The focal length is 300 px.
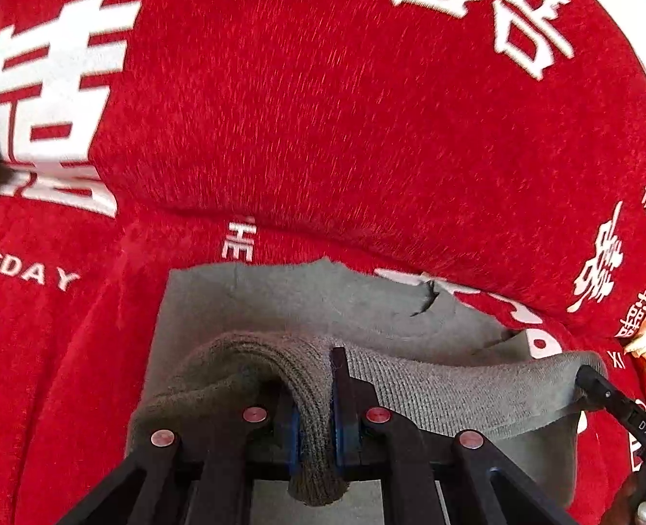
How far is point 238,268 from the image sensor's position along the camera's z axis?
0.279 metres

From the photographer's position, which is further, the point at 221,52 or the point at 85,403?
the point at 221,52

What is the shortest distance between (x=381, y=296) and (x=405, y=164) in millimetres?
142

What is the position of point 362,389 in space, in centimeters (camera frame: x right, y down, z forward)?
(1.4, 4.4, 9.7)

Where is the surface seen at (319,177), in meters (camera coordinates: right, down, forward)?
(-0.003, -0.077, 0.260)

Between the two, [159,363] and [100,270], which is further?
[100,270]

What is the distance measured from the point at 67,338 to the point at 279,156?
0.261 meters

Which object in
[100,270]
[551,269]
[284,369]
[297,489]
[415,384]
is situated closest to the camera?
[297,489]

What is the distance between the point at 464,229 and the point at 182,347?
11.49 inches

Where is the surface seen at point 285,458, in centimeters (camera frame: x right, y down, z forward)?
(-1.0, 5.1, 6.6)

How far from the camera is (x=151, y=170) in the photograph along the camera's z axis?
25.1 centimetres

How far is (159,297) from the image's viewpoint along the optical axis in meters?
0.246

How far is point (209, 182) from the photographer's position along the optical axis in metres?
0.259

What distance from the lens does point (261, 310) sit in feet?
0.844

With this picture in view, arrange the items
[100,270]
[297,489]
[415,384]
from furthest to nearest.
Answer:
1. [100,270]
2. [415,384]
3. [297,489]

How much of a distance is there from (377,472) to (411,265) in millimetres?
304

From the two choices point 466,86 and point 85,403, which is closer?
point 85,403

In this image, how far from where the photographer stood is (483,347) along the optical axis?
1.018ft

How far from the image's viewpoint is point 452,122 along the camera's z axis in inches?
9.47

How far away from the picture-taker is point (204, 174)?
254 mm

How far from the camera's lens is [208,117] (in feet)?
0.761

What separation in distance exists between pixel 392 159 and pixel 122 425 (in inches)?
12.25

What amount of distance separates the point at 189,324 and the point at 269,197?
134 millimetres
